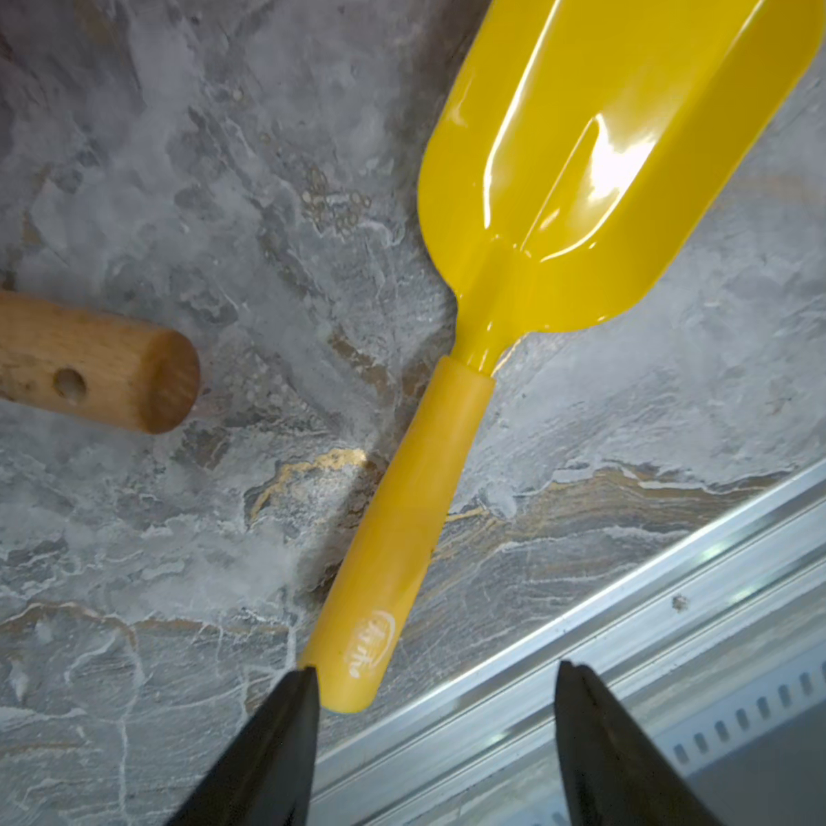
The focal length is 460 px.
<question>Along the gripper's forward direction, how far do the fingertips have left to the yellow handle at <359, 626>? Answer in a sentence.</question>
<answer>The along-axis distance from the fingertips to the yellow handle at <359, 626> works out to 0.031 m.</answer>
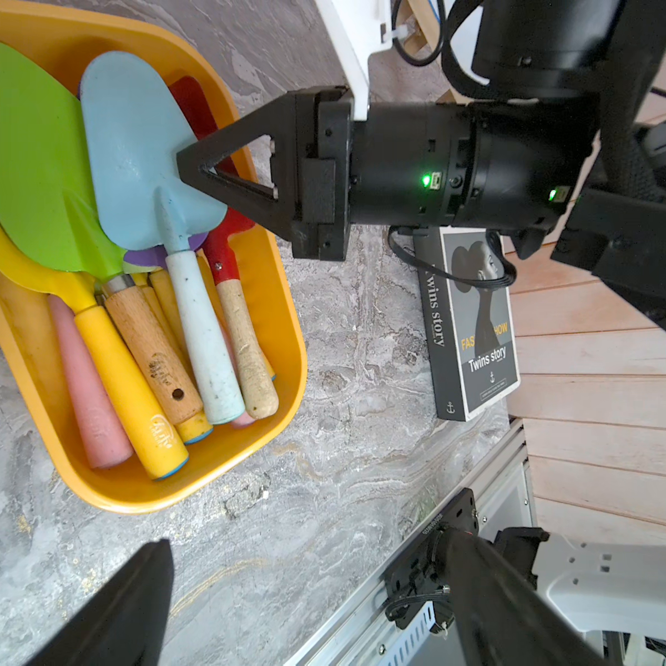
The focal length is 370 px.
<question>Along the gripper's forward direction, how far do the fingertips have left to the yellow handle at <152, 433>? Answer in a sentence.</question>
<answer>The along-axis distance from the fingertips to the yellow handle at <152, 433> works out to 0.108 m.</answer>
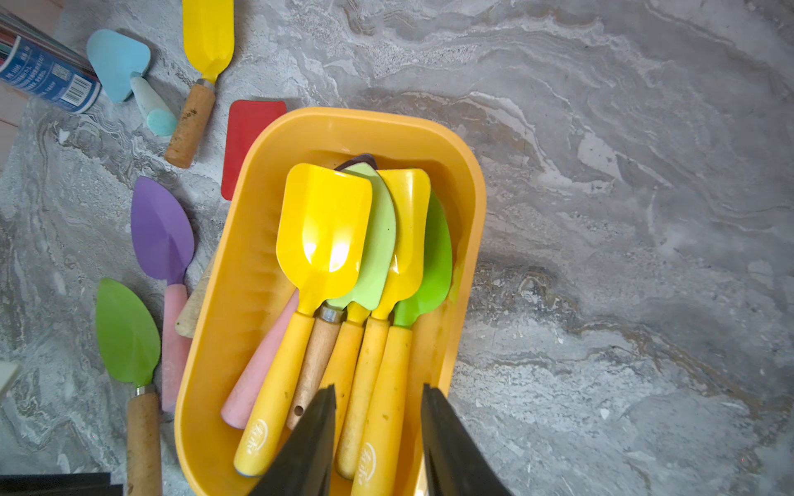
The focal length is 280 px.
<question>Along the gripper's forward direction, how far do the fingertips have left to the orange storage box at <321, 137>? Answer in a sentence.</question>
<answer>The along-axis distance from the fingertips to the orange storage box at <321, 137> works out to 0.150 m.</answer>
